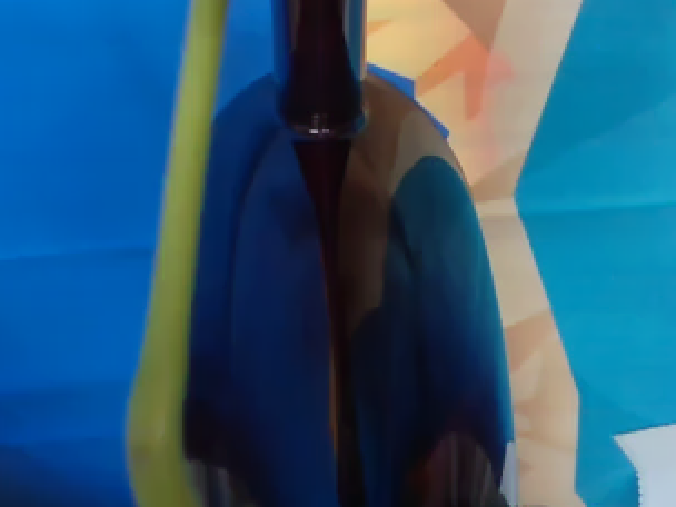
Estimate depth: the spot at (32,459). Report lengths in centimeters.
78.7 cm.

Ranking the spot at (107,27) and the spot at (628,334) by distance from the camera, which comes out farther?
The spot at (628,334).

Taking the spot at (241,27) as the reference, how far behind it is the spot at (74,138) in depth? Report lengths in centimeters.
6.2 cm.

